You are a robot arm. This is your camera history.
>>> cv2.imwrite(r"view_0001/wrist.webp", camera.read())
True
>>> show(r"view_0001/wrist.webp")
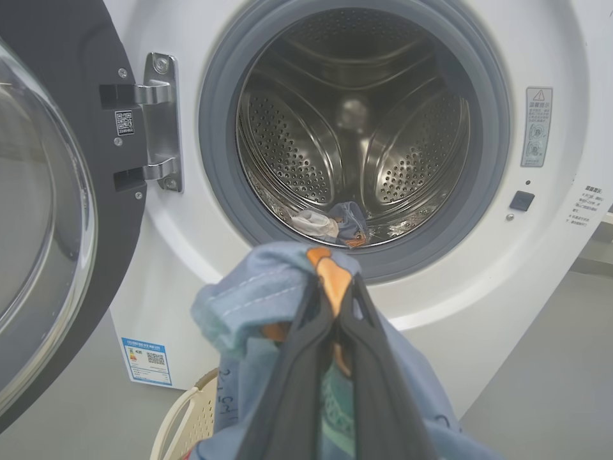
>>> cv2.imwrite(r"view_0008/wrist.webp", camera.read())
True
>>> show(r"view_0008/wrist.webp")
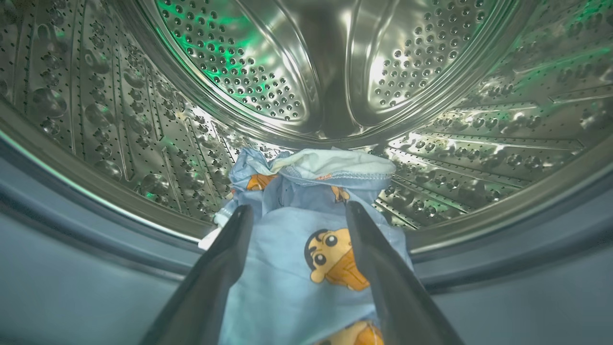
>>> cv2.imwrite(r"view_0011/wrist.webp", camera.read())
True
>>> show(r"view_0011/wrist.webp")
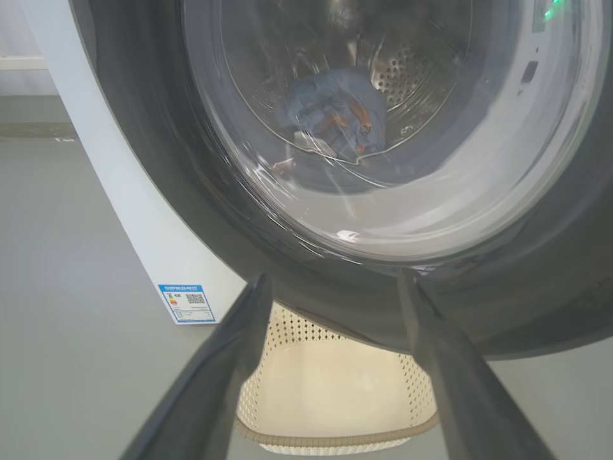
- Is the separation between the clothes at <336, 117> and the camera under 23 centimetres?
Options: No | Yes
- No
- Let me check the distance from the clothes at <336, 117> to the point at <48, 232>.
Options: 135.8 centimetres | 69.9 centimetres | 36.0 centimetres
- 69.9 centimetres
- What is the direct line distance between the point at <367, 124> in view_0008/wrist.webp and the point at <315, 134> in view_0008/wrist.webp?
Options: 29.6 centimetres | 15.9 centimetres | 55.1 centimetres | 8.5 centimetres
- 8.5 centimetres
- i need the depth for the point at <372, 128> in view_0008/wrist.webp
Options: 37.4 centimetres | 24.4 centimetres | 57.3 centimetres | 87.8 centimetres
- 37.4 centimetres
